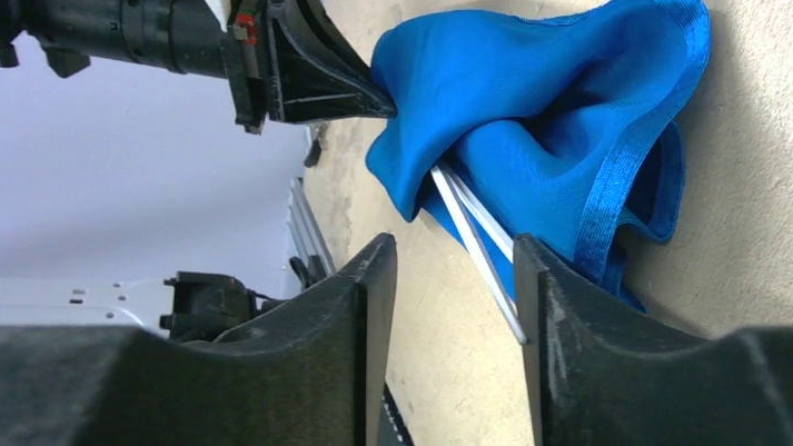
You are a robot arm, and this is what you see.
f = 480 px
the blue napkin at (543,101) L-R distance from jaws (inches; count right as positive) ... 1.2
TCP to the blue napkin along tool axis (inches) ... 1.7
